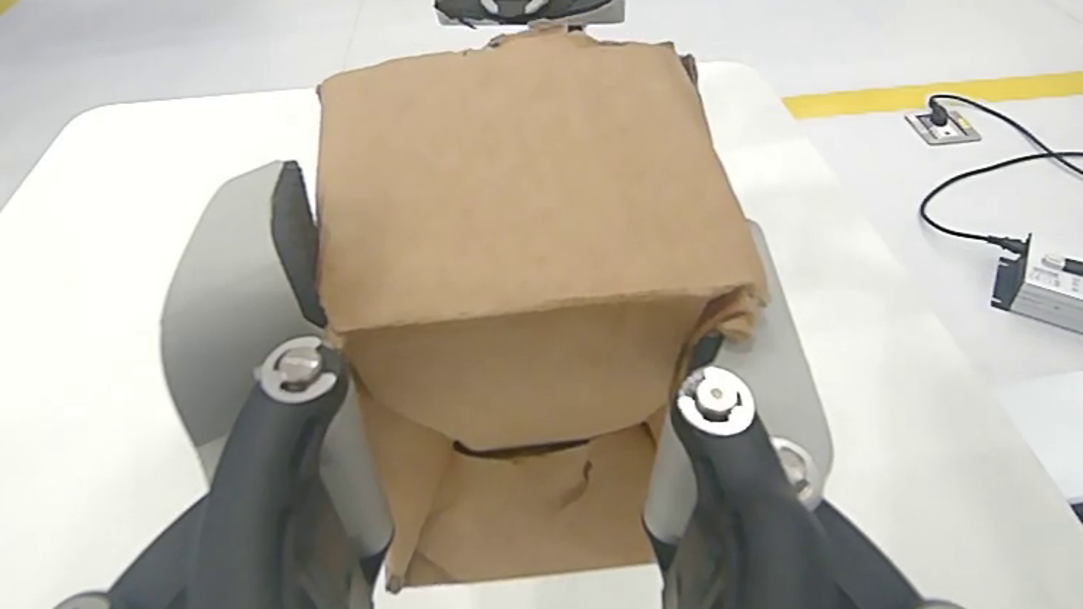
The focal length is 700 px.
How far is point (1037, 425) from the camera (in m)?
0.598
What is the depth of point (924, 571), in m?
0.280
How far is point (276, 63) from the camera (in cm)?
197.8
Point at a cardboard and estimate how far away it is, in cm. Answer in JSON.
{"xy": [532, 221], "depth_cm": 11.7}
